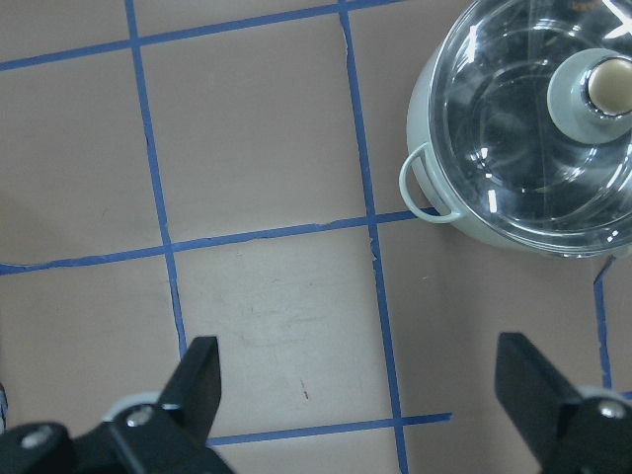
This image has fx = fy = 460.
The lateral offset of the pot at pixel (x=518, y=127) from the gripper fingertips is 17 centimeters right.
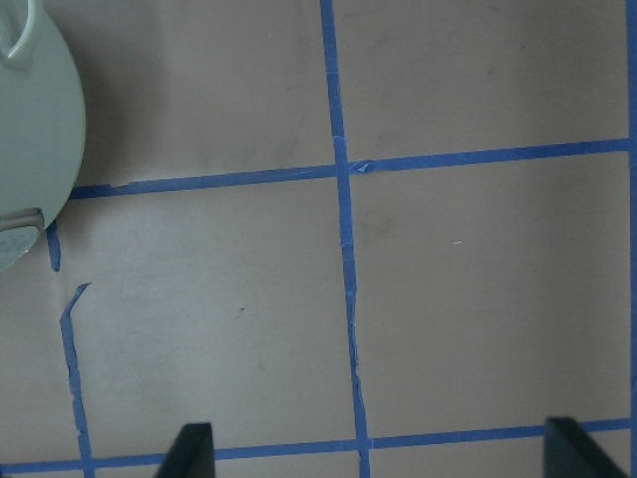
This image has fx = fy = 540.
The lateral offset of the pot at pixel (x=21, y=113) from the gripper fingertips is 21 centimeters left.
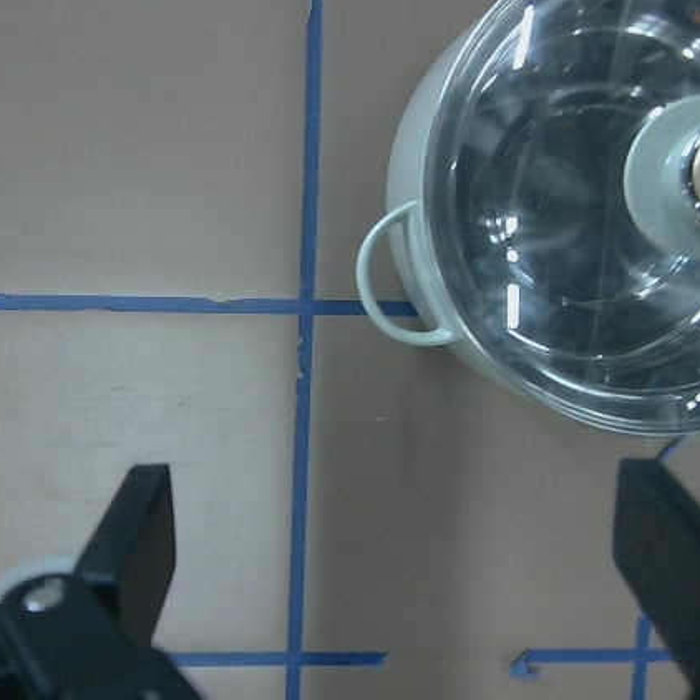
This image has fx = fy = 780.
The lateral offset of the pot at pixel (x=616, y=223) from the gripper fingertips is 14 centimeters right.
